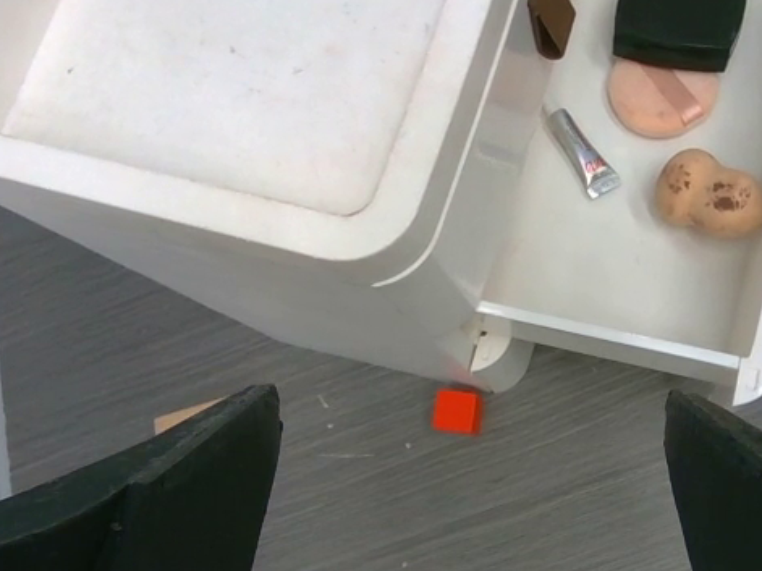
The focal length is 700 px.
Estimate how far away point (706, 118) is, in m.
0.382
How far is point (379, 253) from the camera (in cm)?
21.7
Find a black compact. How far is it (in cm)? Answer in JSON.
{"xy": [680, 7], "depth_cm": 37.1}
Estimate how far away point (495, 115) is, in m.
0.266
